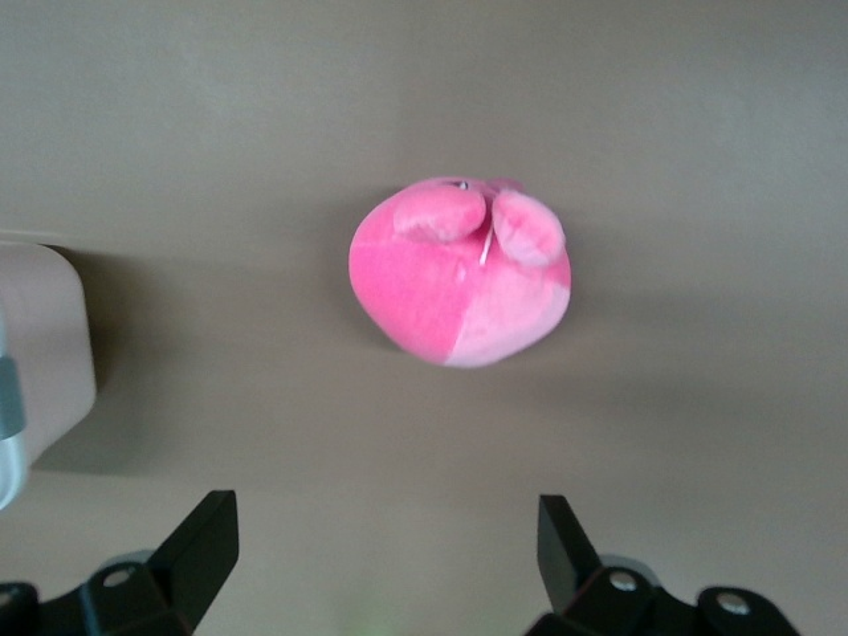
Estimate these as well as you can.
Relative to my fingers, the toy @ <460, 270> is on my right.
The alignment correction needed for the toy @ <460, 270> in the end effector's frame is 3.6 centimeters to the right and 7.1 centimeters up.
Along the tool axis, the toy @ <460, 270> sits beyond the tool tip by 20.3 centimeters.
